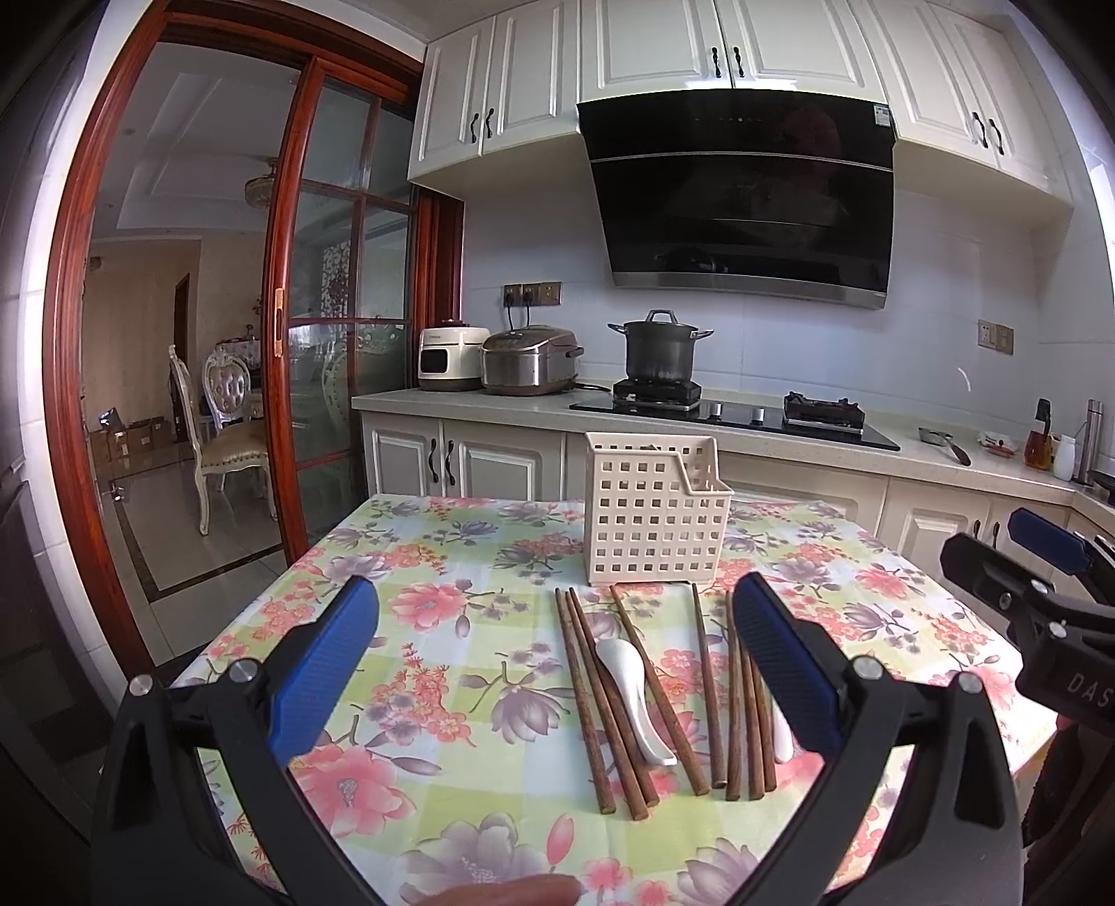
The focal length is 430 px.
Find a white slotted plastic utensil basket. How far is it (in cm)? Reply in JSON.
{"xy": [656, 495], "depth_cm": 40.8}
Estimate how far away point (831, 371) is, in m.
1.167
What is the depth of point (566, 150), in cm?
112.9
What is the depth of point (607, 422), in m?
0.932
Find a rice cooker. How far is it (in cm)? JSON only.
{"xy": [447, 347], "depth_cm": 138.2}
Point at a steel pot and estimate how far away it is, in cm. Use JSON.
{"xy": [660, 350], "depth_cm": 107.4}
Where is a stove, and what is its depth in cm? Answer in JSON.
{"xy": [814, 419], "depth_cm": 93.3}
